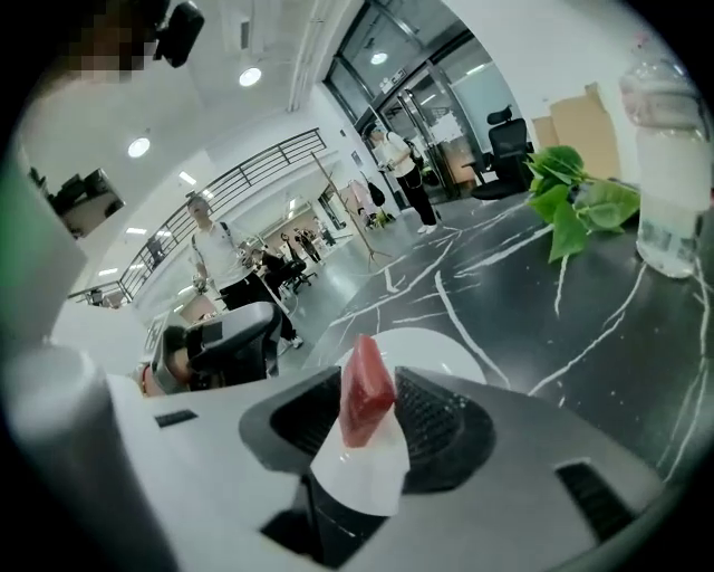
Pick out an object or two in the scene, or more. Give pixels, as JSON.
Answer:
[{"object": "meat", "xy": [367, 392]}]

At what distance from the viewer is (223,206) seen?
3248 millimetres

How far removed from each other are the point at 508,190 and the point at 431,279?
1756mm

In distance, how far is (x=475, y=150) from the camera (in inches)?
80.36

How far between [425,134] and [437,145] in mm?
337

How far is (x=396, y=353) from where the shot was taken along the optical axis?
0.504 feet

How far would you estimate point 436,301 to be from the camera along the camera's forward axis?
19.2 centimetres

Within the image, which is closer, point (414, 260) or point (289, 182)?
point (414, 260)

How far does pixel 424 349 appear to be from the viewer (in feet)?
0.458

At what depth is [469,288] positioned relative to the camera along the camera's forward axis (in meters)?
0.178

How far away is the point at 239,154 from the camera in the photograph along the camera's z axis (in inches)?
119.14

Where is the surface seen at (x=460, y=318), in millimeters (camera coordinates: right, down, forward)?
(99, 35, 153)

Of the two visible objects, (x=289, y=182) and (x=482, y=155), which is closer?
(x=482, y=155)

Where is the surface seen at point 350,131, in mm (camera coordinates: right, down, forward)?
(-283, -3901, 3401)

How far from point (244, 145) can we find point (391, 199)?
4133 mm

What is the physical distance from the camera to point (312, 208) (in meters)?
4.461

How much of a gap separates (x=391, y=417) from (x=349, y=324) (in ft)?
0.508

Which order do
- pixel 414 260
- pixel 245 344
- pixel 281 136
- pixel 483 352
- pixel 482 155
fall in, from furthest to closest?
pixel 281 136 → pixel 482 155 → pixel 414 260 → pixel 245 344 → pixel 483 352
